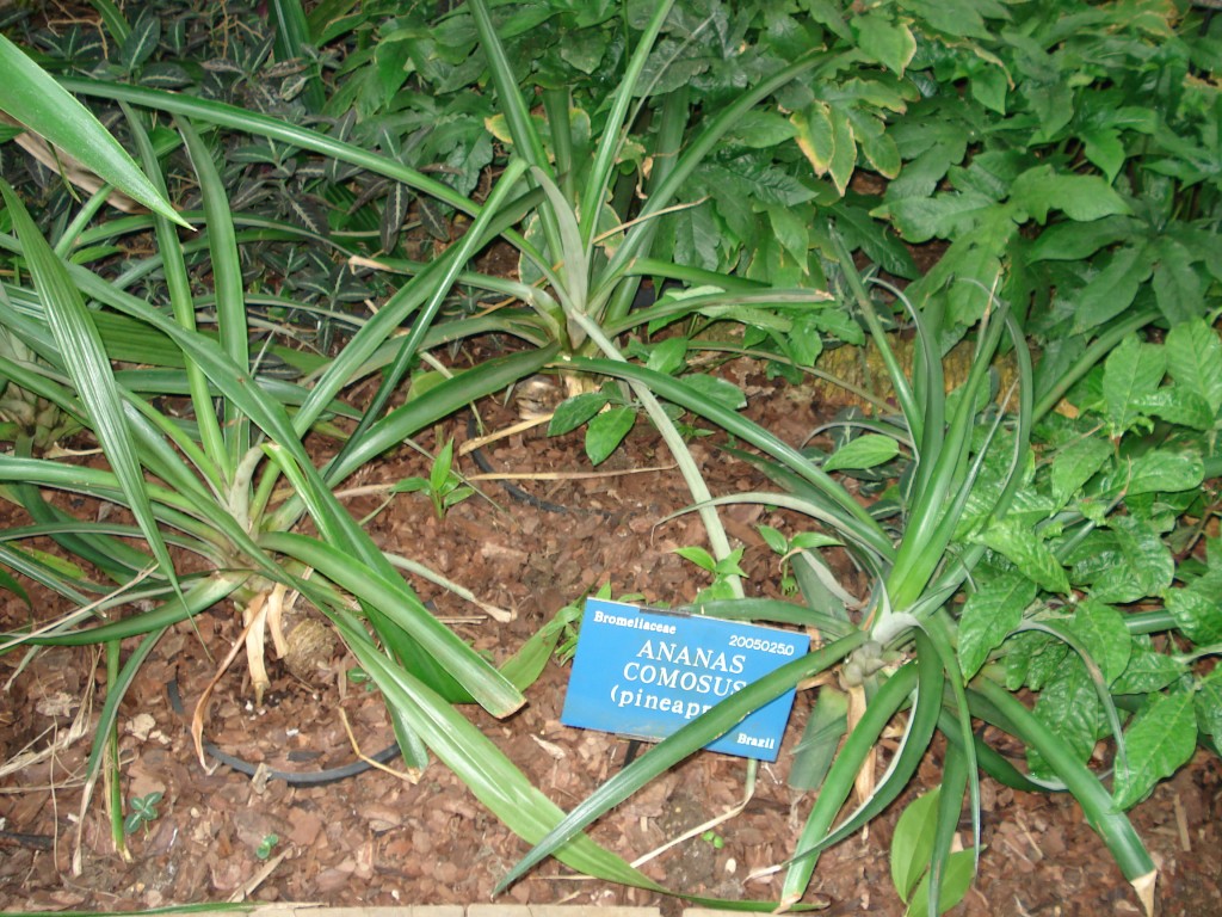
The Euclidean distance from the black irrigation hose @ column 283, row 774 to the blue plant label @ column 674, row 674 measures 30.7 cm.
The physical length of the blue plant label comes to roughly 15.4 cm.
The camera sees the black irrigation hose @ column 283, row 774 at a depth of 110.1 cm.
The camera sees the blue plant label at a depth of 104.2 cm.
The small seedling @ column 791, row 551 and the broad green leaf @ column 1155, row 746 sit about 28.5 cm from each other.
